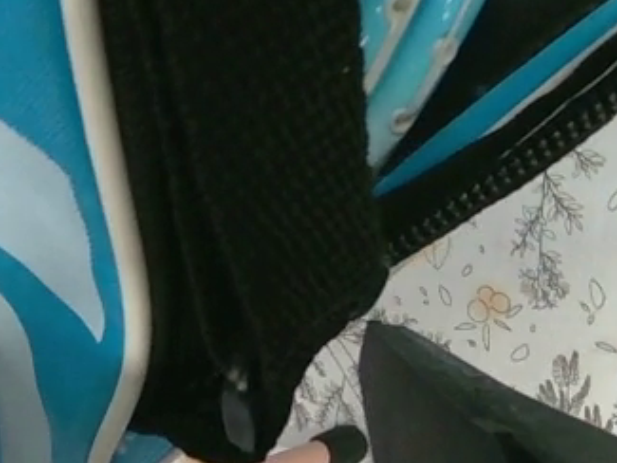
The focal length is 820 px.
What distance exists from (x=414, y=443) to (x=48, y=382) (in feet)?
0.182

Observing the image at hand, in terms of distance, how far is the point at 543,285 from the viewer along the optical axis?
0.330 meters

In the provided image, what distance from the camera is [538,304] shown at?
1.091ft

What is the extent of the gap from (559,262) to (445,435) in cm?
24.1

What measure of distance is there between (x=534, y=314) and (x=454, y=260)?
0.036m

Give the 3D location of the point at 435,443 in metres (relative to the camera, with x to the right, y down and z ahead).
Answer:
(0.014, 0.024, 0.094)

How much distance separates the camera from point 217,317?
0.105 meters

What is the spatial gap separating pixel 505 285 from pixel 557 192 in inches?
1.66

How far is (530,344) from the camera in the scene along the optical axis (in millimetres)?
338

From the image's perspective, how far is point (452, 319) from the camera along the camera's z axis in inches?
13.83

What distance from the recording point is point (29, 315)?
11.3cm

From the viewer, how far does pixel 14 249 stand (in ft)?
0.357

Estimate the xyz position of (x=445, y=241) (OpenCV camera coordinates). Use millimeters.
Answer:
(54, 4, 346)

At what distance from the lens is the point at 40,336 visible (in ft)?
0.373

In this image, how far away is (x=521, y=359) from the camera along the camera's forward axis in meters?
0.342

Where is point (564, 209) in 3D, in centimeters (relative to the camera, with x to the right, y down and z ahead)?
(9.2, -0.8, 32.0)
